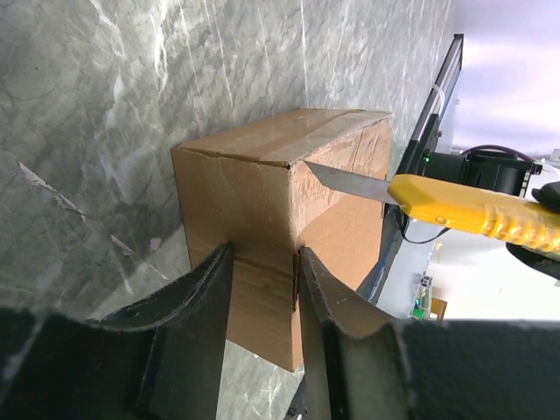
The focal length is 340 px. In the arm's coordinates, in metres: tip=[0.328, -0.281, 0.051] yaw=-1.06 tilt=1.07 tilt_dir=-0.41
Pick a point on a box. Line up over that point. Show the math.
Box: at (249, 192)
Where the gripper would land: (198, 231)
Error right in the image ≈ -0.012 m (as if seen from straight overhead; perspective puts the point's pixel right of the landing spot)
Error up in the image ≈ 0.031 m
Image right, in the arm's axes = (cos(yaw), sin(yaw)) = (cos(-1.06), sin(-1.06)) = (0.489, -0.872)
Image up, in the arm's axes = (-sin(yaw), cos(yaw)) = (0.872, 0.489)
Move = error right × image right + error up × image up = -0.012 × (0.489, -0.872) + 0.031 × (0.872, 0.489) = (0.021, 0.026) m
Target = tip + move = (0.328, -0.281) + (0.021, 0.026) = (0.349, -0.255) m
Length of the move = √(0.021² + 0.026²) = 0.033 m
Lined up already (within 0.02 m)? 0.033 ≥ 0.02, so no
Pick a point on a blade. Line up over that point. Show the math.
Blade: at (339, 179)
Where the gripper would land: (198, 231)
Error right in the image ≈ 0.003 m
Error up in the image ≈ 0.036 m
Image right, in the arm's axes = (cos(yaw), sin(yaw)) = (cos(-1.06), sin(-1.06)) = (0.489, -0.872)
Image up, in the arm's axes = (-sin(yaw), cos(yaw)) = (0.872, 0.489)
Move = error right × image right + error up × image up = 0.003 × (0.489, -0.872) + 0.036 × (0.872, 0.489) = (0.033, 0.015) m
Target = tip + move = (0.328, -0.281) + (0.033, 0.015) = (0.361, -0.266) m
Length of the move = √(0.033² + 0.015²) = 0.036 m
Lined up already (within 0.02 m)? 0.036 ≥ 0.02, so no
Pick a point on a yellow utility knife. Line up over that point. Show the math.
Yellow utility knife: at (506, 218)
Where the gripper would land: (198, 231)
Error right in the image ≈ 0.008 m
Error up in the image ≈ 0.031 m
Image right, in the arm's axes = (cos(yaw), sin(yaw)) = (cos(-1.06), sin(-1.06)) = (0.489, -0.872)
Image up, in the arm's axes = (-sin(yaw), cos(yaw)) = (0.872, 0.489)
Move = error right × image right + error up × image up = 0.008 × (0.489, -0.872) + 0.031 × (0.872, 0.489) = (0.031, 0.008) m
Target = tip + move = (0.328, -0.281) + (0.031, 0.008) = (0.359, -0.273) m
Length of the move = √(0.031² + 0.008²) = 0.032 m
Lined up already (within 0.02 m)? 0.032 ≥ 0.02, so no
